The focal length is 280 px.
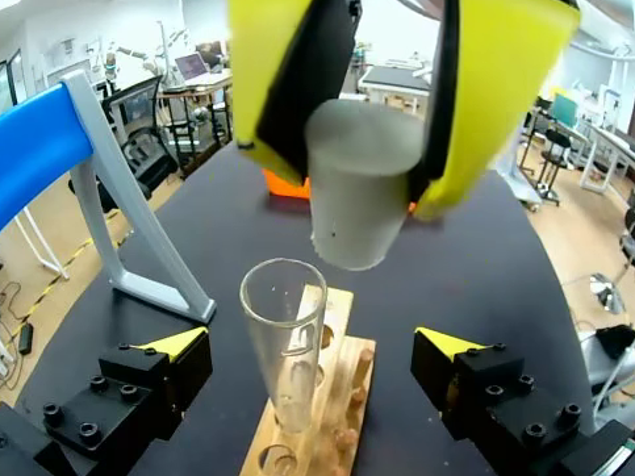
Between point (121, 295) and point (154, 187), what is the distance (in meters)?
1.03

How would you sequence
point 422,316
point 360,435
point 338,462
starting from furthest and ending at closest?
point 422,316, point 360,435, point 338,462

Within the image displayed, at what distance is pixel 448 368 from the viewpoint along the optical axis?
7.3 centimetres

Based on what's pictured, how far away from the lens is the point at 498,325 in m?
0.27

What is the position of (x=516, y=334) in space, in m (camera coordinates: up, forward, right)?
(-0.118, 0.261, 0.241)

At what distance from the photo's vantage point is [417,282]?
331mm

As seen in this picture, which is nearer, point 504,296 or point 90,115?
point 90,115

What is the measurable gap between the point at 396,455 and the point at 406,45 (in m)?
5.32

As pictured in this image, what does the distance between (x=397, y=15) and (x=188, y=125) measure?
4175 mm

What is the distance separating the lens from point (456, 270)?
1.128ft

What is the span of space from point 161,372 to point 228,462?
0.19m

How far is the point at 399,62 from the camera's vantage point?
9.437 ft

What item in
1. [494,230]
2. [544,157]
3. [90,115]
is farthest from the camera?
[544,157]

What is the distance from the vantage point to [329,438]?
7.20 inches

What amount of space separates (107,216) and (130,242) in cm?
192.0

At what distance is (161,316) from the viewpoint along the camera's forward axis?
0.929ft

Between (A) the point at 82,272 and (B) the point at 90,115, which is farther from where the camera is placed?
(A) the point at 82,272

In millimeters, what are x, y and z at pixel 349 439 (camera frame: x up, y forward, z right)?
(-162, 181, 27)

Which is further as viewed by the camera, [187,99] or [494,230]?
[187,99]

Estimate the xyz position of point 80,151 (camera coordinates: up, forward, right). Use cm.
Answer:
(6.4, 14.6, -17.8)

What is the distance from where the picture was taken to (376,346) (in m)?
0.26

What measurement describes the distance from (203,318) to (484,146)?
0.966 ft

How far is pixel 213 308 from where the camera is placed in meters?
0.29
